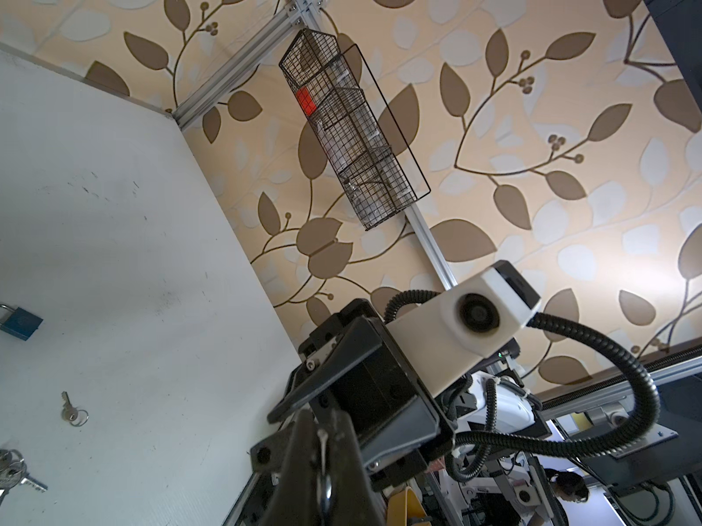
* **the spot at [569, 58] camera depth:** 629mm
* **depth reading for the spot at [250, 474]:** 453mm
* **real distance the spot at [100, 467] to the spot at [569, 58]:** 975mm
